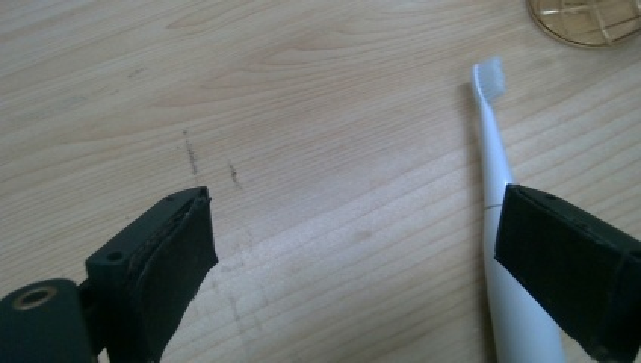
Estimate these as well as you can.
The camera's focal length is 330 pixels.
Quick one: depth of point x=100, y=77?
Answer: approximately 21.2 cm
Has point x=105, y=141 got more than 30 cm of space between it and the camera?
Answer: no
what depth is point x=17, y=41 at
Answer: approximately 22.5 cm
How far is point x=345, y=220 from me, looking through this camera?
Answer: approximately 17.5 cm
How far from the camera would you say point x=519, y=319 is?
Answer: approximately 14.1 cm
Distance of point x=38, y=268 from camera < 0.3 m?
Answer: yes
